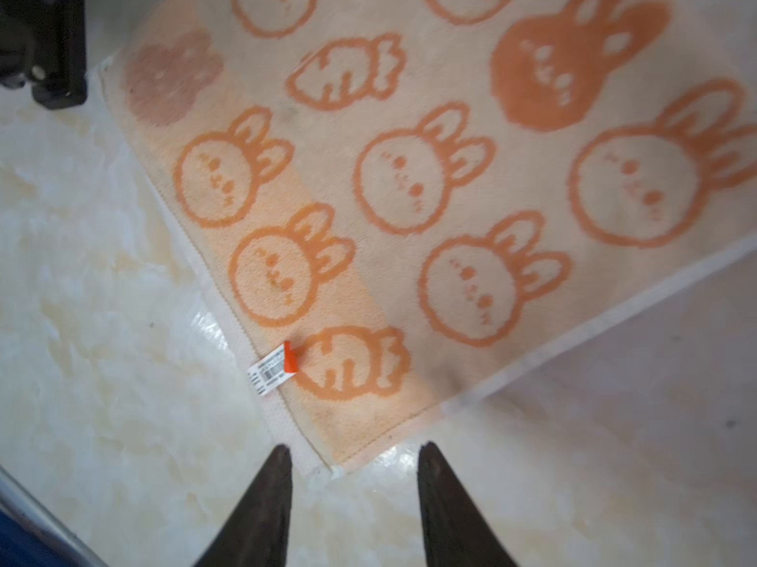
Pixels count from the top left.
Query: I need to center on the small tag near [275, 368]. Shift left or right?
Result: left
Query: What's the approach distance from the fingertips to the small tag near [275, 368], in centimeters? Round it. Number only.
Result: 8
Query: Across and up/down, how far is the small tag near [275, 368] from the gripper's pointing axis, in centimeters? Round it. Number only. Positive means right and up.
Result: (-4, -3)
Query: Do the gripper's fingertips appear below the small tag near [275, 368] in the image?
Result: yes
